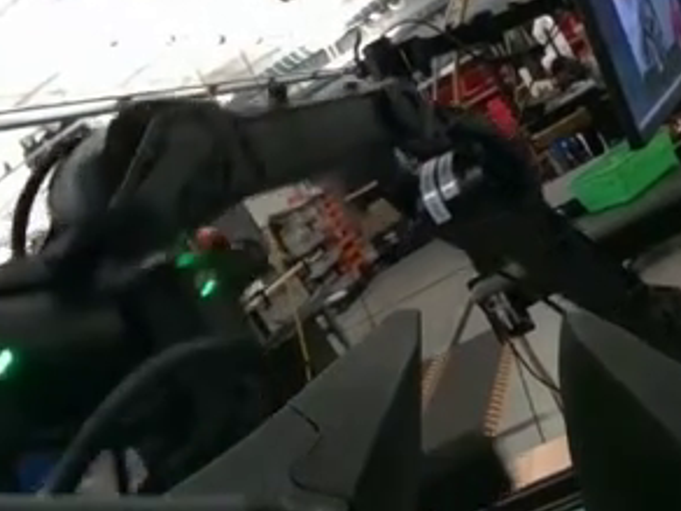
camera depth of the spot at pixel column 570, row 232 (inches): 21.5
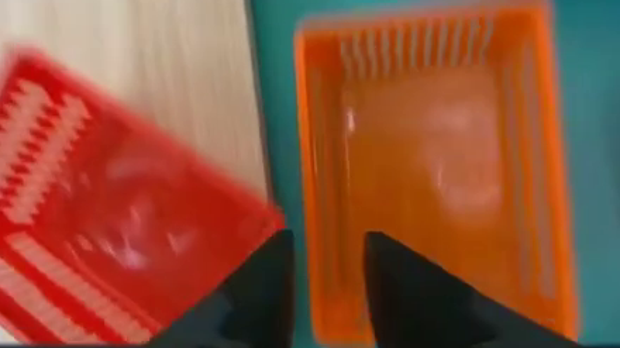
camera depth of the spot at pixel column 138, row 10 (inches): 11.0
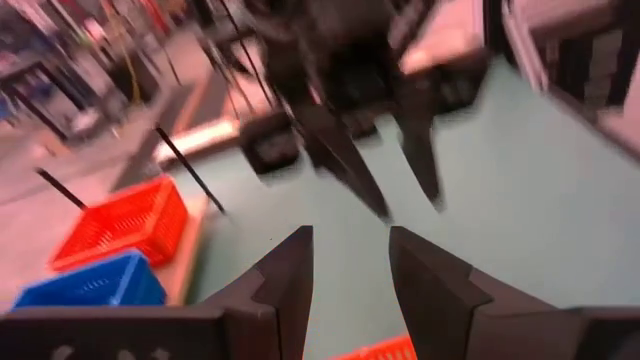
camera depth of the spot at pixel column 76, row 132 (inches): 129.2
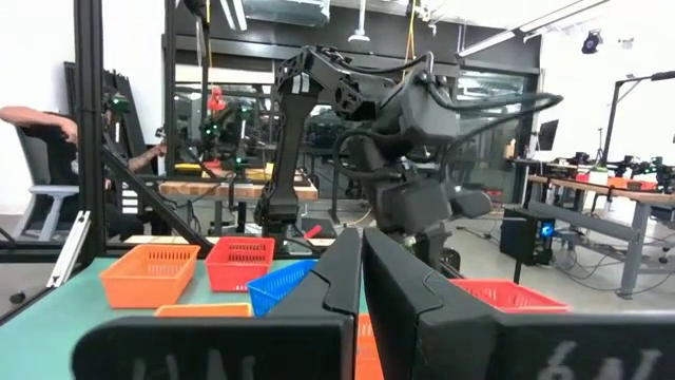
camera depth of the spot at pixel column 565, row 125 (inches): 145.2
